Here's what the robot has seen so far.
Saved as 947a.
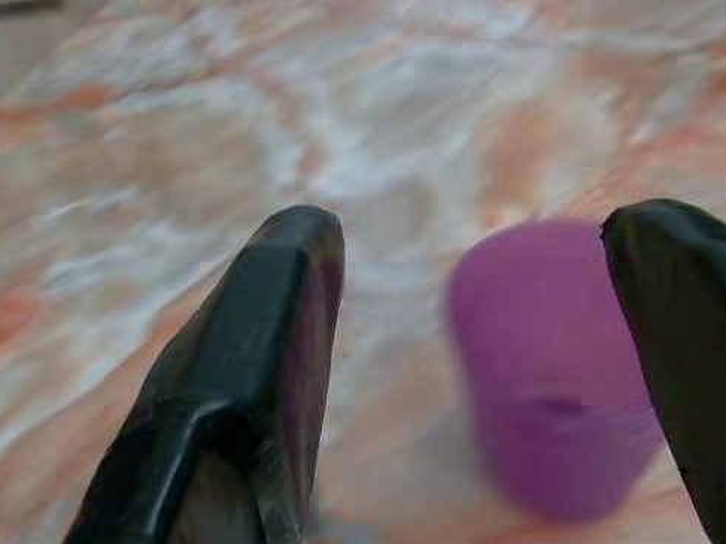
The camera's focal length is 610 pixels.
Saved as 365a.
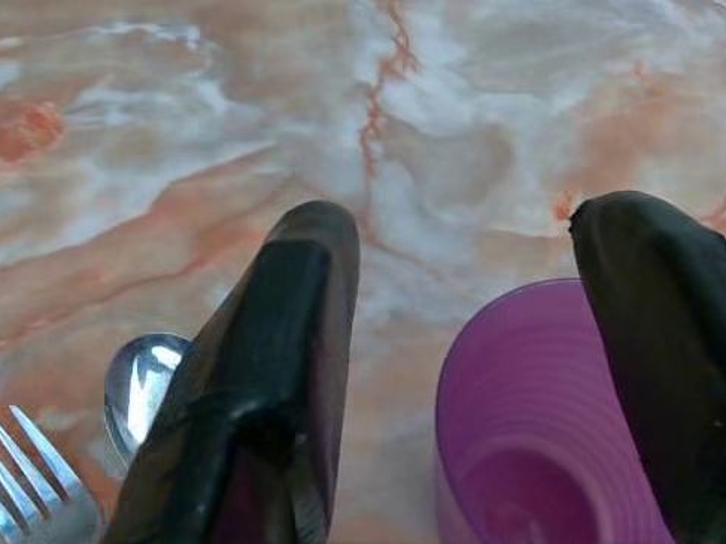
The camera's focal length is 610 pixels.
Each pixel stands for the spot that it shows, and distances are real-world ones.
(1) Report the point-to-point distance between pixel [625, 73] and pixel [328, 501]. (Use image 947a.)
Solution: About 37.4 cm
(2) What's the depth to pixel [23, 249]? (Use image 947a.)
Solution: About 36.9 cm
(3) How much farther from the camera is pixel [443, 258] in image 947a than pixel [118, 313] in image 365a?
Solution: 7.5 cm
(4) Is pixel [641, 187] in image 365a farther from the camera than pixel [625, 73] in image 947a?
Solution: No
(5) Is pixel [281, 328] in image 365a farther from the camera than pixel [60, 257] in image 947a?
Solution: No
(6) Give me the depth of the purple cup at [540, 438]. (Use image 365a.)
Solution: About 18.4 cm
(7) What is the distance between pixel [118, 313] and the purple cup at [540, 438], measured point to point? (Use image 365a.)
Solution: About 15.8 cm
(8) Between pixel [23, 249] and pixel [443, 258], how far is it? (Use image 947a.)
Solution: About 25.2 cm
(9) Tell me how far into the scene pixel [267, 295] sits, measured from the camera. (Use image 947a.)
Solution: About 6.7 cm
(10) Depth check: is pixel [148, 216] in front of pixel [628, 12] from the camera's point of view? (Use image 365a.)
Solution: Yes
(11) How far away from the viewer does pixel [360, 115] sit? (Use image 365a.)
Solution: About 30.7 cm
